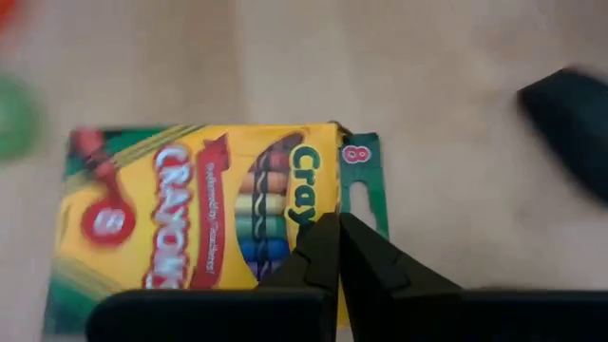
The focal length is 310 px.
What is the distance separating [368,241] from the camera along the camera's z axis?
0.080 meters

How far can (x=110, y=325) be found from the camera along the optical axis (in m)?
0.036

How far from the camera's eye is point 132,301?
34mm

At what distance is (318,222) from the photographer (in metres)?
0.094

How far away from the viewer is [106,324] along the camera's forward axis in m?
0.035

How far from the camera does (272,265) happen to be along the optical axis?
101 millimetres

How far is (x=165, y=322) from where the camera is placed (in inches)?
1.39

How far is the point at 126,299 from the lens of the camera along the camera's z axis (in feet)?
0.113

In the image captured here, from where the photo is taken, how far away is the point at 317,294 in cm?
3.5
